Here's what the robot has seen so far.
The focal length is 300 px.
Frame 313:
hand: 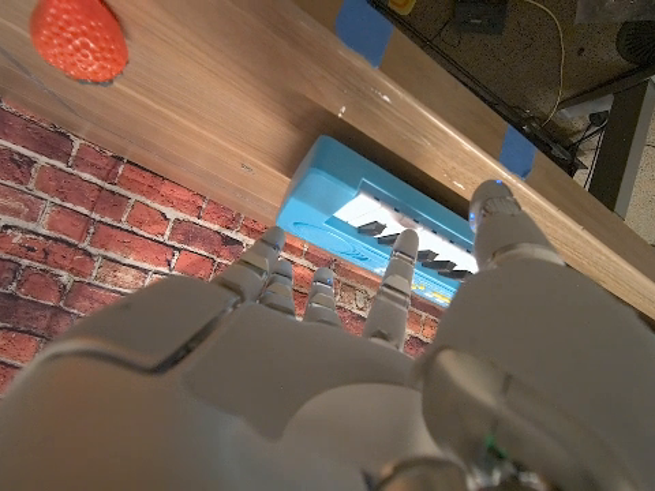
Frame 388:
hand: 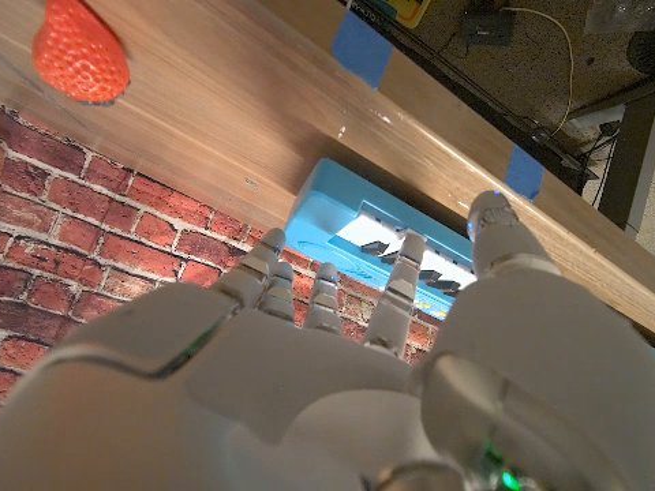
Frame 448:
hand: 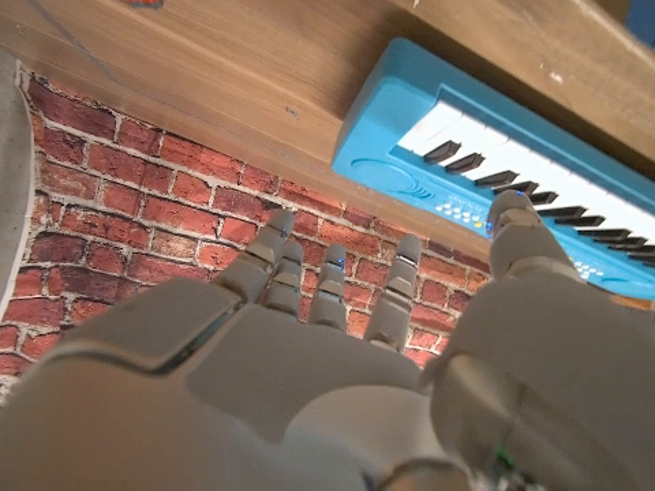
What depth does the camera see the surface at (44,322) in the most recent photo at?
approximately 73.5 cm
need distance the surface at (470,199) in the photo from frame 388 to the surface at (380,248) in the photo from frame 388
approximately 7.6 cm
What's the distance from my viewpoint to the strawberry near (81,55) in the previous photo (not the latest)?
approximately 16.5 cm
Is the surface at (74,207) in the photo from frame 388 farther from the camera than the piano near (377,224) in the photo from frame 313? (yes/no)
yes
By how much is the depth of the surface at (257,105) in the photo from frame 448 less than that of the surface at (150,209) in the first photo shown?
41.0 cm
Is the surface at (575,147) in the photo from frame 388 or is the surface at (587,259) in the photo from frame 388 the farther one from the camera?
the surface at (575,147) in the photo from frame 388
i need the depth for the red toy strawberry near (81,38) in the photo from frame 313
approximately 16.7 cm
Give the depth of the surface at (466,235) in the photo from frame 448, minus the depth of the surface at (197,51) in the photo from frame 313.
47.1 cm
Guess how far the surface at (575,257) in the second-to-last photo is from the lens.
approximately 17.3 cm
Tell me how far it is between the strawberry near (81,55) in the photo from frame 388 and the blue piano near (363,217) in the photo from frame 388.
approximately 16.1 cm
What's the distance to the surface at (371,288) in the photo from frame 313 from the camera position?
approximately 90.8 cm
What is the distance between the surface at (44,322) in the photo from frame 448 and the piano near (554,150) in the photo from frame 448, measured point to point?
approximately 97.4 cm
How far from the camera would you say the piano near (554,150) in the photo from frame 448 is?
approximately 17.0 cm
